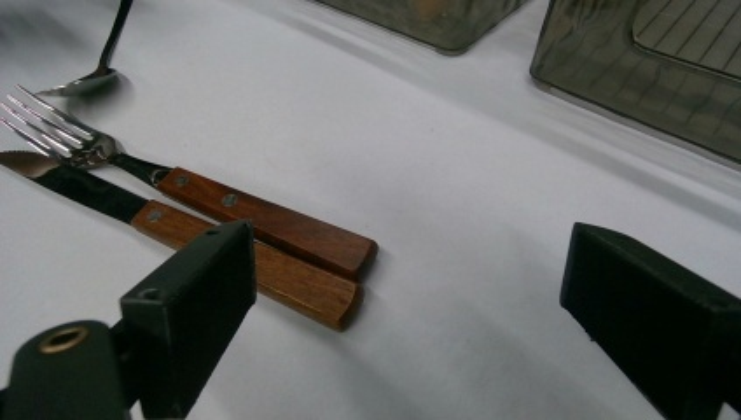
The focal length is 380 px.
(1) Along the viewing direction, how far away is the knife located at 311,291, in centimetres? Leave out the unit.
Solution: 12.1
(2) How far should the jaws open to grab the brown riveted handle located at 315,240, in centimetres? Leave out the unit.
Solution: 1.4
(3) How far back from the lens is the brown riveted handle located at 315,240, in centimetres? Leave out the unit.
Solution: 13.3
